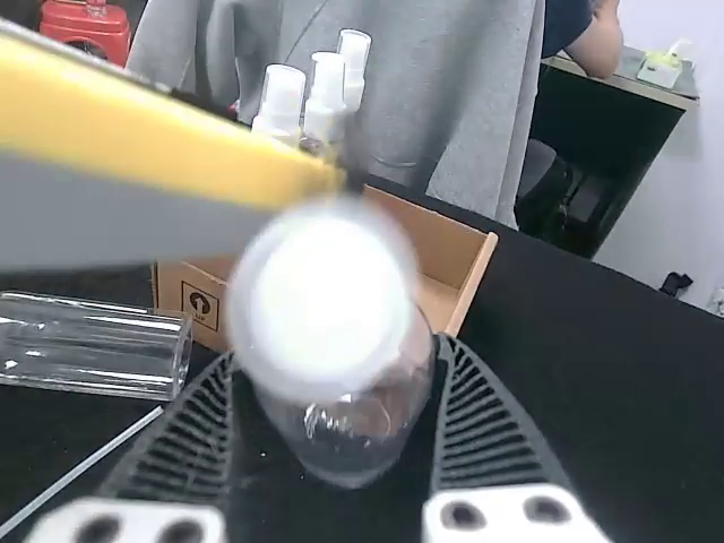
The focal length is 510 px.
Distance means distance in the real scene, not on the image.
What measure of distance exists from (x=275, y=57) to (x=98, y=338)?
55.7cm

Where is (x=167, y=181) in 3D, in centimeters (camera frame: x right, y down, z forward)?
(-3.9, -1.8, 10.8)

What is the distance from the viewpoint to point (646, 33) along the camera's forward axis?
1.688m

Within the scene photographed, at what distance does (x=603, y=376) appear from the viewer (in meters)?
0.326

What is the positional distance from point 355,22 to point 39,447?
0.583 metres

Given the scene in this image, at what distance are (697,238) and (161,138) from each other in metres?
1.664

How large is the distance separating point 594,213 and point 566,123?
1.187 ft

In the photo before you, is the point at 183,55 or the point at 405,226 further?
the point at 183,55

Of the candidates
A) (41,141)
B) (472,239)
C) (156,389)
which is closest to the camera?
(41,141)

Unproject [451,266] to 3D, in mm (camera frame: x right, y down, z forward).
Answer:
(71, 1, 381)

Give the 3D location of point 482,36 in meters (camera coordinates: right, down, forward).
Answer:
(0.151, -0.272, 0.615)

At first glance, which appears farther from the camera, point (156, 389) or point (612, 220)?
point (612, 220)

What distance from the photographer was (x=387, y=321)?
0.097 m

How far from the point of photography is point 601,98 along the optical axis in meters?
1.721

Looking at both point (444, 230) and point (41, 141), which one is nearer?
point (41, 141)

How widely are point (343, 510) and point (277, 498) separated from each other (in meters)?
0.029

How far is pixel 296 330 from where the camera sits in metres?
0.097

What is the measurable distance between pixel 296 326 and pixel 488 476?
4.2 cm

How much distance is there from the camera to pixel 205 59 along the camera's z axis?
2.534 feet

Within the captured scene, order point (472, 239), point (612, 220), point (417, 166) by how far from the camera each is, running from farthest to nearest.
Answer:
point (612, 220) → point (417, 166) → point (472, 239)

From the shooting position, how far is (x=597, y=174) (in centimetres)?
184.8

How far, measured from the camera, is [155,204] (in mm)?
110

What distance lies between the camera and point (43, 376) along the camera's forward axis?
234 millimetres
